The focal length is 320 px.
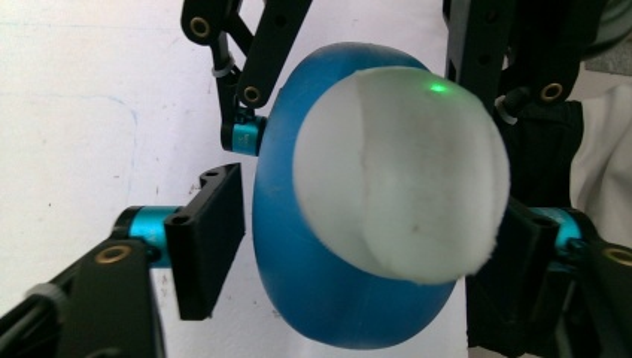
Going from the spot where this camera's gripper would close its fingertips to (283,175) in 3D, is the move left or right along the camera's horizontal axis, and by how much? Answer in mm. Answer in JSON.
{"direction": "left", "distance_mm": 18}

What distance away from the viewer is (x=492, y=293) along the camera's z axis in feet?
0.293

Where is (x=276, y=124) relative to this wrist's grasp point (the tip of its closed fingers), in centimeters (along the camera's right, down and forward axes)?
(-2.0, -2.2, -2.5)

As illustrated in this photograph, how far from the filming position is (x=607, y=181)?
0.361 m

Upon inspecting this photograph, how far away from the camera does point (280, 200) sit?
83 mm

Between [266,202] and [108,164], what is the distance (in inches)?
10.41

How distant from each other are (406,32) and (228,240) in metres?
0.286

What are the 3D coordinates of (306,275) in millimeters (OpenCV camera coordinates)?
(-3, 26, 88)

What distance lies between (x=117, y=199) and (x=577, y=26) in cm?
32.1

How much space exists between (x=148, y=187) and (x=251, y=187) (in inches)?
3.57

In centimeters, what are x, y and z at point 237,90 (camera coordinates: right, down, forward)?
(-3.2, -3.7, 13.3)

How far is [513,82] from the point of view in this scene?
0.128m

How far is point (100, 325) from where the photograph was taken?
5.1 cm

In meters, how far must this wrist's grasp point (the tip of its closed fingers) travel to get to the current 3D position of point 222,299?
0.201

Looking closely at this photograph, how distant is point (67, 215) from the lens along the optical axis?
27.8 cm

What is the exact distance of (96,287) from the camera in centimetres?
5.9

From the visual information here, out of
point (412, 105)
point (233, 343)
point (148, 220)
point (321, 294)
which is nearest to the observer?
point (412, 105)

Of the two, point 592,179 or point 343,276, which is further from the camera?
point 592,179

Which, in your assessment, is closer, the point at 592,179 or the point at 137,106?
the point at 137,106

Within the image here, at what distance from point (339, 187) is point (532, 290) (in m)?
0.056

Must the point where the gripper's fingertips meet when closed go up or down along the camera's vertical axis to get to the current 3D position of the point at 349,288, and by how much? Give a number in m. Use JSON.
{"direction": "down", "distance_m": 0.026}

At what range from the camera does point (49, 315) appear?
62 mm

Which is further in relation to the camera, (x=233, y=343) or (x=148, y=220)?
(x=233, y=343)

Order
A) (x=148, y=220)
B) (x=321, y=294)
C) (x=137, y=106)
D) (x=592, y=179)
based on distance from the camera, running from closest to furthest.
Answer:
(x=148, y=220), (x=321, y=294), (x=137, y=106), (x=592, y=179)

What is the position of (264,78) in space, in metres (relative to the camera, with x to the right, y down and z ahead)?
(-0.021, -0.040, 0.129)

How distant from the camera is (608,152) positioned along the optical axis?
0.371 metres

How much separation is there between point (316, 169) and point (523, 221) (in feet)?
0.174
